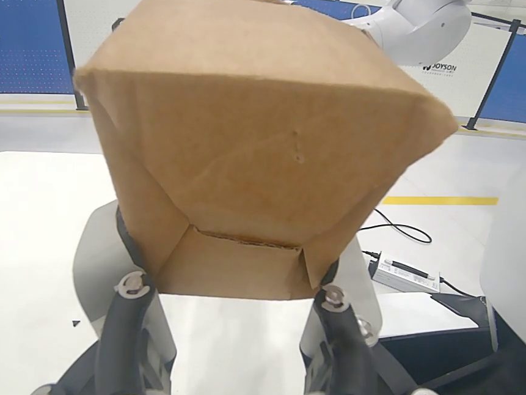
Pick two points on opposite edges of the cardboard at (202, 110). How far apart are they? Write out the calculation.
Actual size ≈ 8.3 cm
Edge pixels: (113, 33), (351, 239)
Size in pixels = √((351 − 113)² + (239 − 33)²) = 315 px
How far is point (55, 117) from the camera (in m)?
2.612
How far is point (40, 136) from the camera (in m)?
2.220
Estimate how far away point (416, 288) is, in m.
1.170
